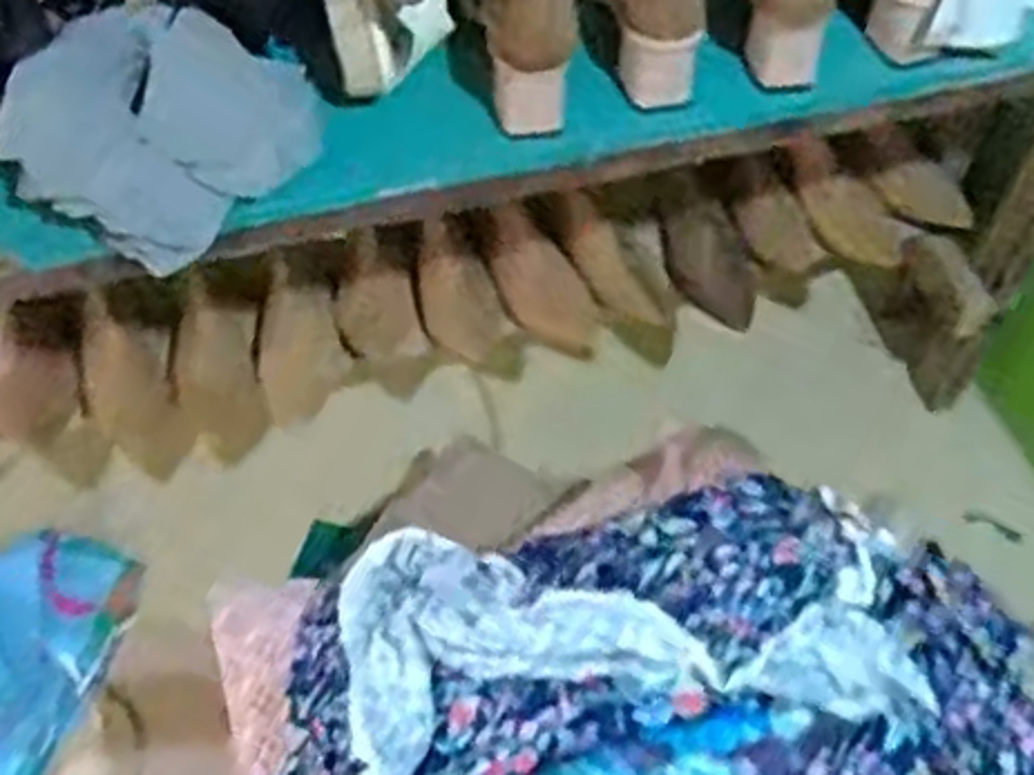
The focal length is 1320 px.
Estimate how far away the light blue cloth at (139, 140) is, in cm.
90.5
